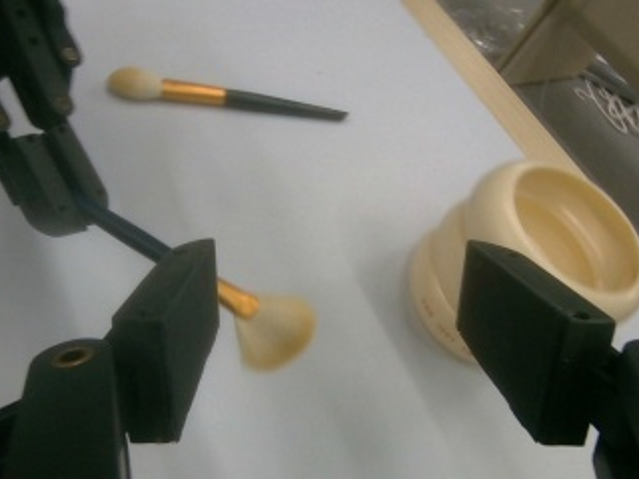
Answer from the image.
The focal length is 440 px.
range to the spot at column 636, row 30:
130.4 centimetres.
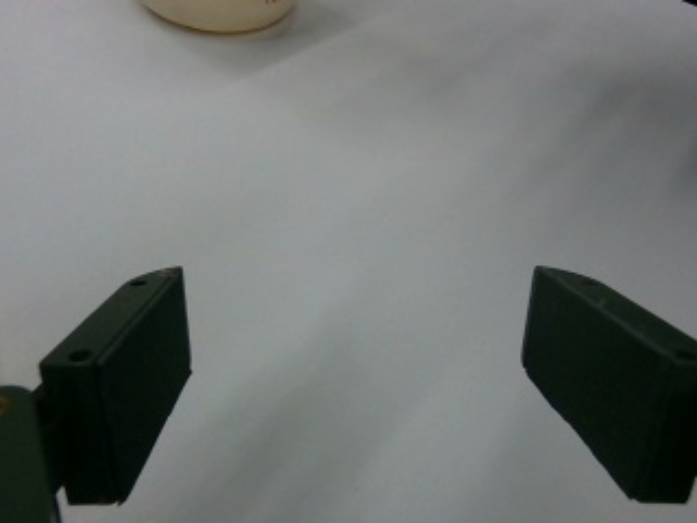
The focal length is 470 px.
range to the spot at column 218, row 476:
13.6 centimetres.
